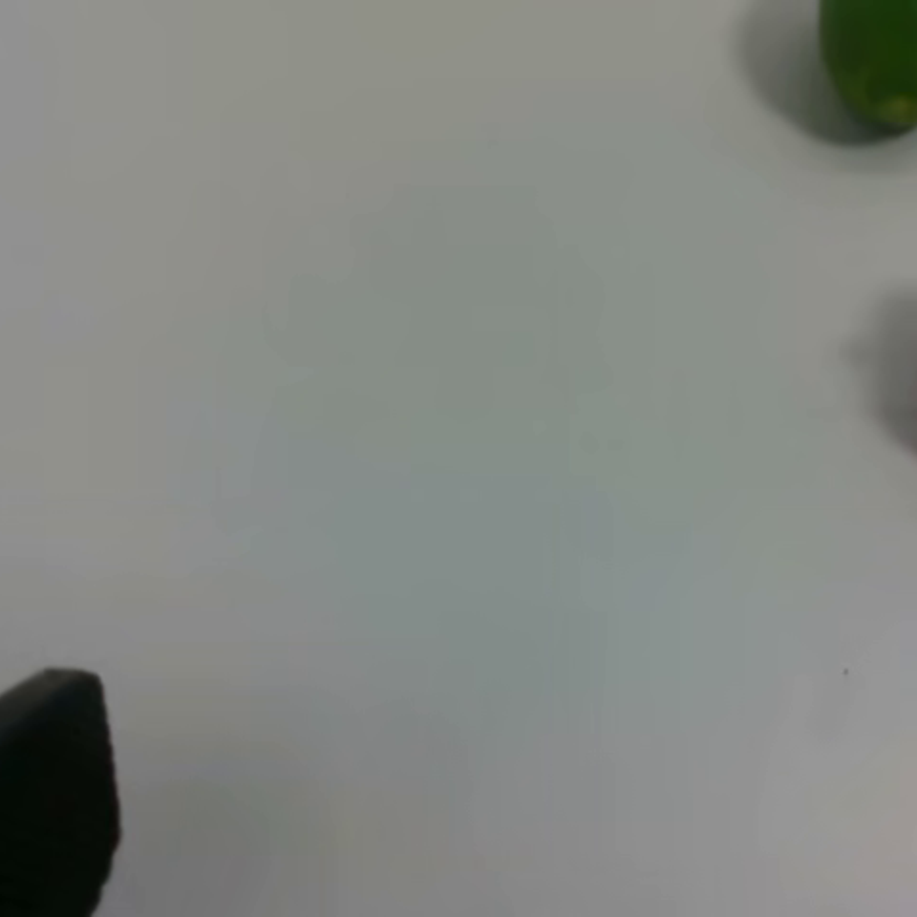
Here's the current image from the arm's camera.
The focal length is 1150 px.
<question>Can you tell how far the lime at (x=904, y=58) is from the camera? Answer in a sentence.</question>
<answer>I'd estimate 42.8 centimetres.</answer>
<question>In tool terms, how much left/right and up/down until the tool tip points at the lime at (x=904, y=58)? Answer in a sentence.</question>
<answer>Translate 13.1 centimetres to the right and 4.5 centimetres up.</answer>
